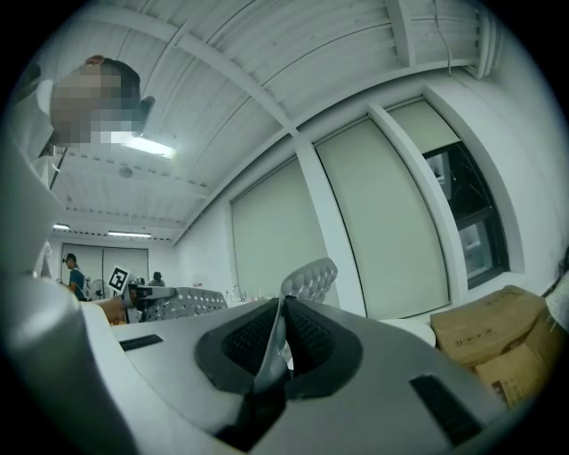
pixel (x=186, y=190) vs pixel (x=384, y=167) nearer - pixel (x=384, y=167)
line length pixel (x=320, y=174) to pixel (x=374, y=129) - 0.92 metres
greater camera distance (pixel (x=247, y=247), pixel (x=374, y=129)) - pixel (x=247, y=247)
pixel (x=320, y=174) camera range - 1.44 metres
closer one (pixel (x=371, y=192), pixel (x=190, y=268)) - pixel (x=371, y=192)
